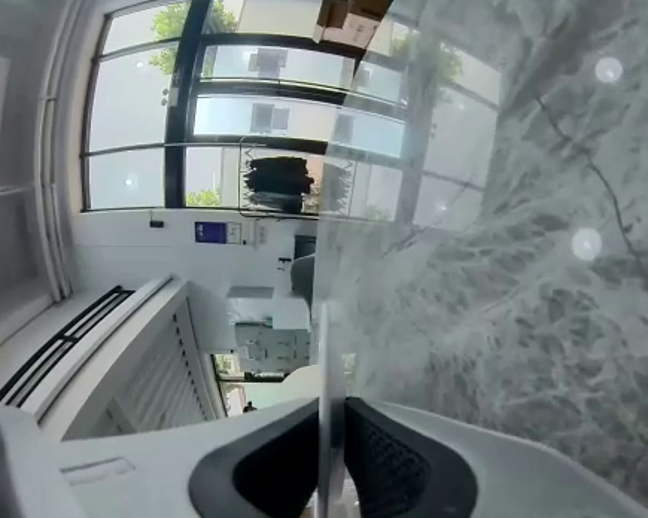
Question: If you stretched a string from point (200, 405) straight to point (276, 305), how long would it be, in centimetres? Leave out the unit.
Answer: 318.0

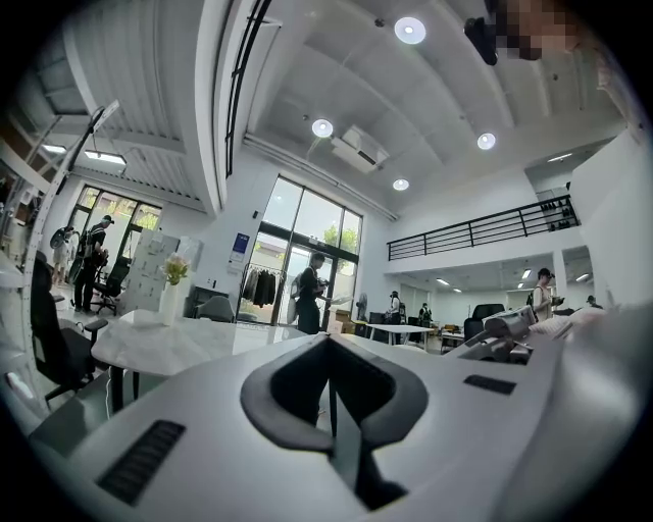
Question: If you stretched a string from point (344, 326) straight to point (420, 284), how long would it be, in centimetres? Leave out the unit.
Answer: 480.2

